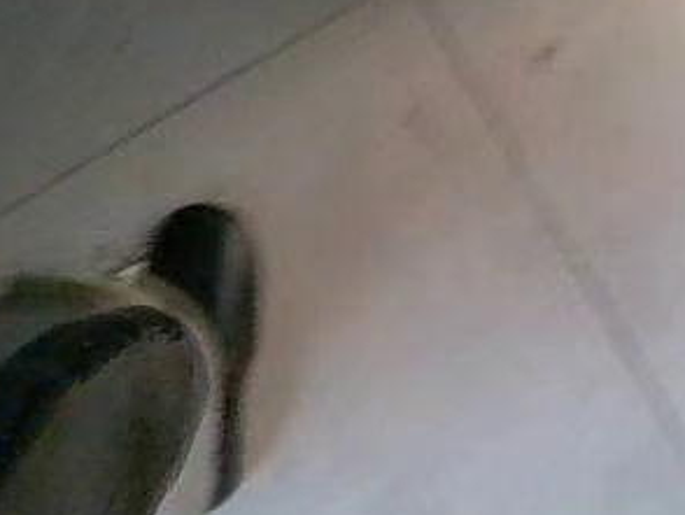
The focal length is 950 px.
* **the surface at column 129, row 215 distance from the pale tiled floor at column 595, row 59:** 31.9 centimeters
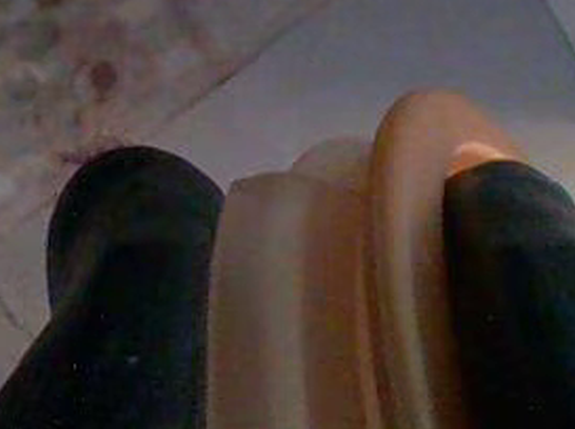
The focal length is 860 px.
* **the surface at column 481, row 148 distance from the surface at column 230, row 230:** 3.3 centimeters
